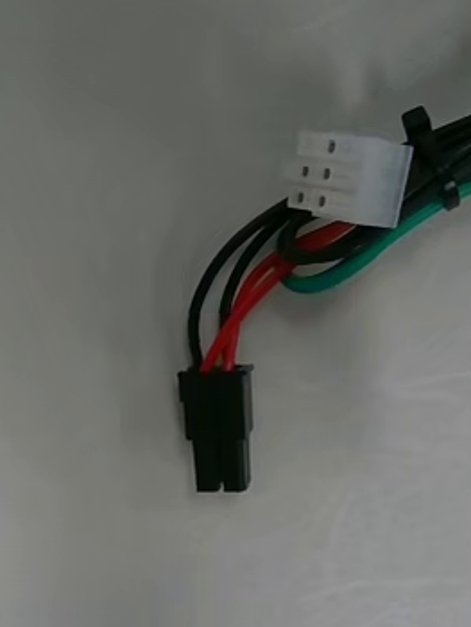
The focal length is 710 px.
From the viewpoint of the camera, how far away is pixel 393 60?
147mm

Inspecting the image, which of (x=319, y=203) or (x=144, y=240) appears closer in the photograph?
(x=319, y=203)

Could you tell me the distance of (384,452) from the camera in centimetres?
15.6

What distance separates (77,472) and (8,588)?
0.034 meters

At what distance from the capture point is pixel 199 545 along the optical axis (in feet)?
0.517

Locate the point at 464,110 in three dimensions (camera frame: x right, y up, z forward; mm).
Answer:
(46, 41, 148)

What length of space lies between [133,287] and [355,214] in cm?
5.3

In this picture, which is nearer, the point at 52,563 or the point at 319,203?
the point at 319,203

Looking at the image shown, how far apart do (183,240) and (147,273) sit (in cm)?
1.0

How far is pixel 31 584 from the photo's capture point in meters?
0.157

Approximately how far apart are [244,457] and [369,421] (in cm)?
3.1

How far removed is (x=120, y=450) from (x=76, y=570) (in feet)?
0.102

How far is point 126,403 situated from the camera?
15.3cm

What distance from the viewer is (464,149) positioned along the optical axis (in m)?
0.128

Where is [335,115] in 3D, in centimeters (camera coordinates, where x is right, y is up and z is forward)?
(2.0, 4.0, 14.8)

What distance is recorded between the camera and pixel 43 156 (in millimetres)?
147

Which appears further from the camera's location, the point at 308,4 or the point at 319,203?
the point at 308,4

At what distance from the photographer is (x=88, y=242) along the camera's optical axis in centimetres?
14.9

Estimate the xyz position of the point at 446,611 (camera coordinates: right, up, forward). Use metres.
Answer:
(0.049, -0.069, 0.160)

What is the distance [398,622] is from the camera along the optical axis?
0.161 metres

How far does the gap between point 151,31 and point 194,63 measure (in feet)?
0.035
